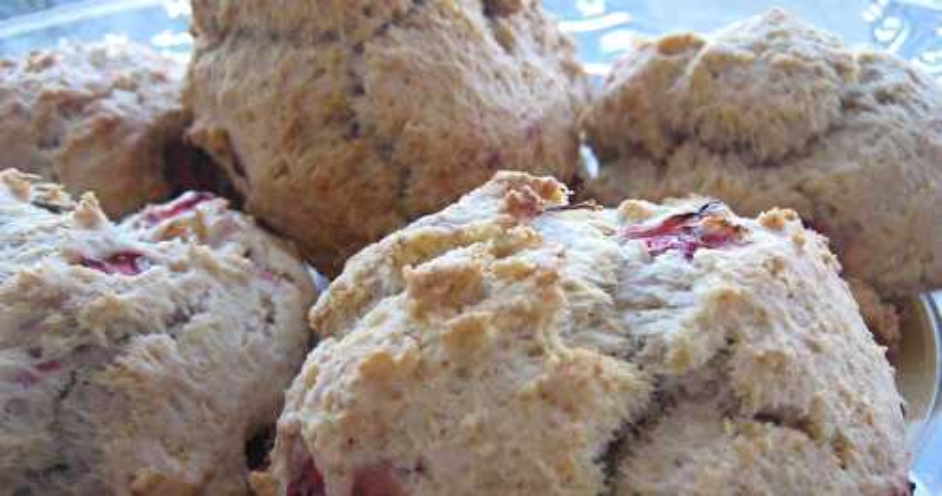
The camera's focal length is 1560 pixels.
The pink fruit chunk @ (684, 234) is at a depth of 16.8 cm.
